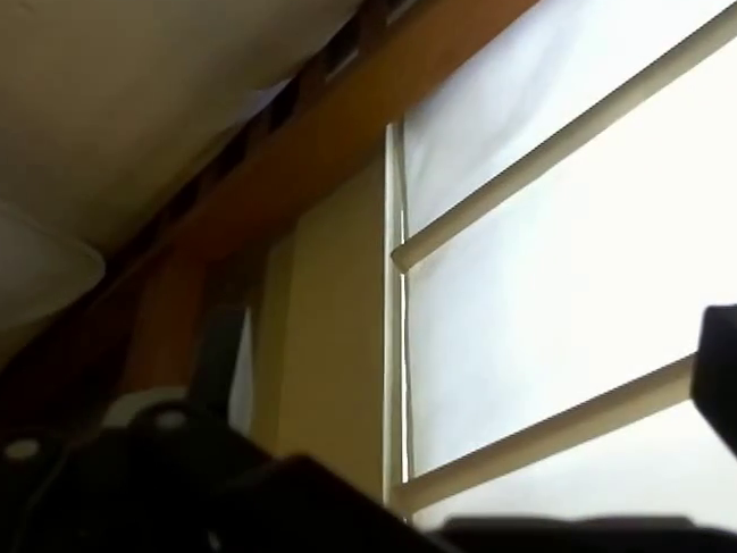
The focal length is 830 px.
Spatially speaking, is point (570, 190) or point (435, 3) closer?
point (570, 190)

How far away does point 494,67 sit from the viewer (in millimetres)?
755

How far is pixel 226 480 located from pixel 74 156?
0.95 metres

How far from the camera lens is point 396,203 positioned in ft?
2.57

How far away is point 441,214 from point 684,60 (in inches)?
9.20

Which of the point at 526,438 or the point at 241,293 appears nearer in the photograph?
the point at 526,438

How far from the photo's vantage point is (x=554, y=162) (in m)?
0.64

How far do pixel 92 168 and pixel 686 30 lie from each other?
0.69 meters

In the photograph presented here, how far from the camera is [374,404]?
2.229 feet

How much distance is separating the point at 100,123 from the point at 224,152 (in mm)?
145

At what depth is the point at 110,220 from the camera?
3.484ft

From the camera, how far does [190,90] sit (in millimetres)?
900

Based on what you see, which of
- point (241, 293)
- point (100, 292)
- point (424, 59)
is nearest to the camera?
point (424, 59)

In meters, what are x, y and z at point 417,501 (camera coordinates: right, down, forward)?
(0.033, 0.158, 0.600)

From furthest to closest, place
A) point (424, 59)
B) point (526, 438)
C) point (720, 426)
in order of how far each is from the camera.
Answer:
point (424, 59)
point (526, 438)
point (720, 426)

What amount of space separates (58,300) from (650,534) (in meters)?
1.04

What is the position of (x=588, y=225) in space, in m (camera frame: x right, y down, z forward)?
(0.151, -0.036, 0.584)

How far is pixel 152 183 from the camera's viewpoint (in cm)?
101.0

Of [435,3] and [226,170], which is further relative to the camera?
[226,170]

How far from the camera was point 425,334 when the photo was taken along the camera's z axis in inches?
26.63

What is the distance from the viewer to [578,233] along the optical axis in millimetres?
589

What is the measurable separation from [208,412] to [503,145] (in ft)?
2.00

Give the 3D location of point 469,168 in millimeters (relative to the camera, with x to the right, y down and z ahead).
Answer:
(87, -94, 724)
